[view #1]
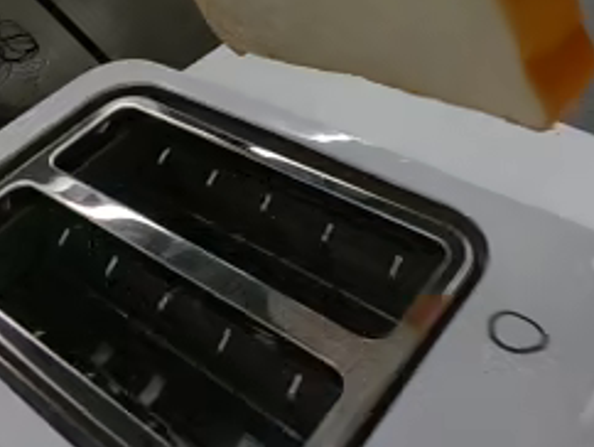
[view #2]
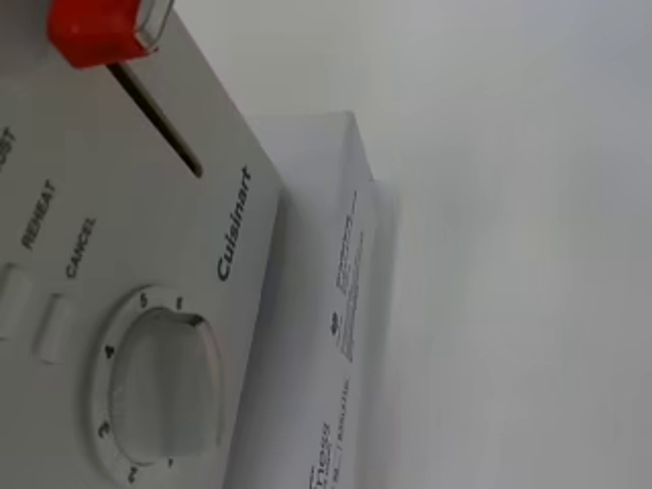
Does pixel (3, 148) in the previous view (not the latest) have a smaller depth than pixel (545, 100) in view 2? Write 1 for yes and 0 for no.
1
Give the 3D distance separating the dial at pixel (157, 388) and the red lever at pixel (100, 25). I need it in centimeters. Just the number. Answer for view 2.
9
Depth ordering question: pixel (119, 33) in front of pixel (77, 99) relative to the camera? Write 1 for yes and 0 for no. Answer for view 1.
0
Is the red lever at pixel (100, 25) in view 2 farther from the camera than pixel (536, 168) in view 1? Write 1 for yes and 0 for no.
0
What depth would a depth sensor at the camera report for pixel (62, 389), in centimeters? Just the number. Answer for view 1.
20
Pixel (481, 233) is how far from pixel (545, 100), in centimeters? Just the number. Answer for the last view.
8
